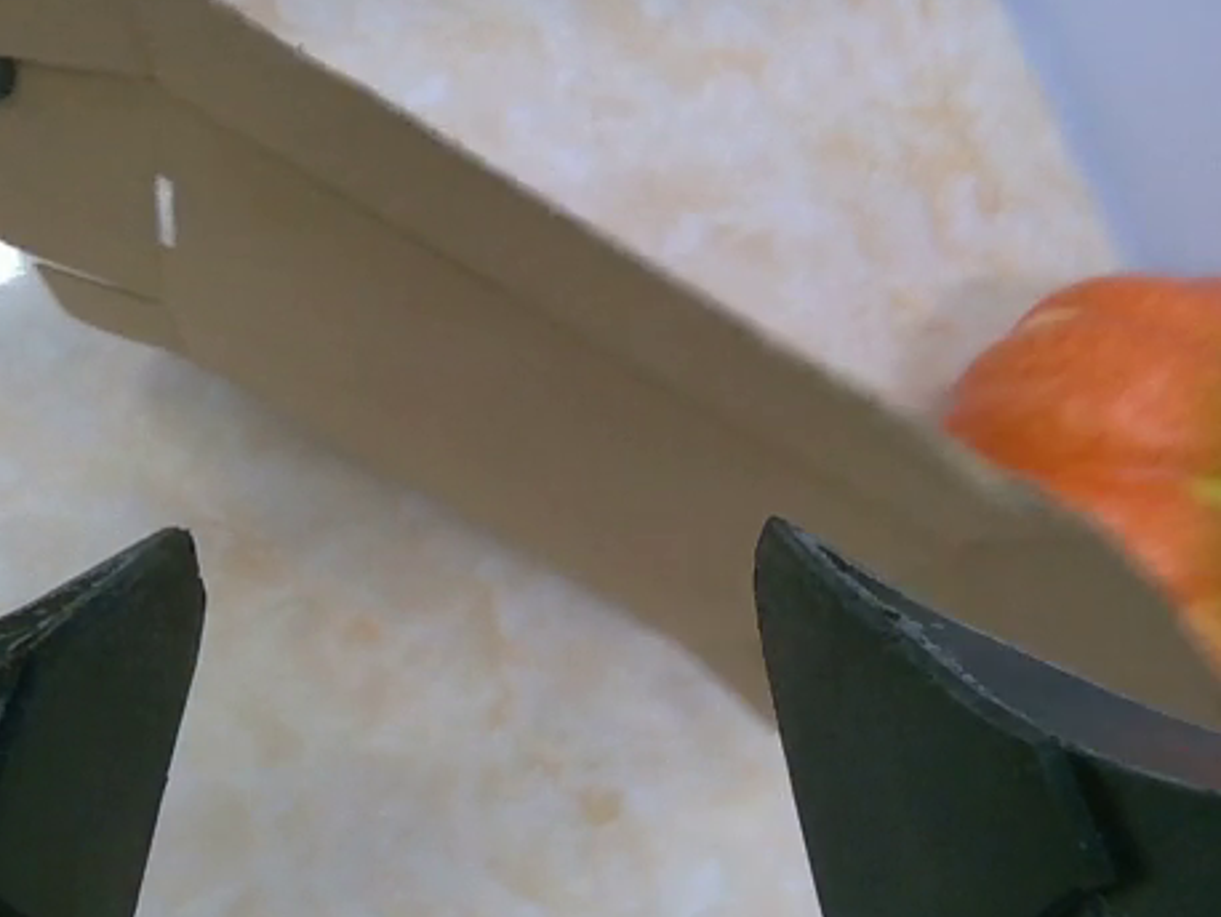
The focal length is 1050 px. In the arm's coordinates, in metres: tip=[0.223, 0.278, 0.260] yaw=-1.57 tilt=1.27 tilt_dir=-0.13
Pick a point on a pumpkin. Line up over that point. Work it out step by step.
Pumpkin: pixel (1179, 406)
Going straight down, the gripper lands at: (210, 705)
Gap right in the image ≈ 0.324 m
Gap up in the image ≈ 0.110 m
Image right, in the arm's axes = (cos(yaw), sin(yaw)) = (cos(-1.57), sin(-1.57)) = (0.001, -1.000)
Image up, in the arm's axes = (-sin(yaw), cos(yaw)) = (1.000, 0.001)
Move = gap right × image right + gap up × image up = 0.324 × (0.001, -1.000) + 0.110 × (1.000, 0.001) = (0.110, -0.324) m
New position = tip + move = (0.223, 0.278) + (0.110, -0.324) = (0.333, -0.046) m
Length of the move = √(0.110² + (-0.324)²) = 0.342 m
Lined up already (within 0.02 m)? 0.342 ≥ 0.02, so no
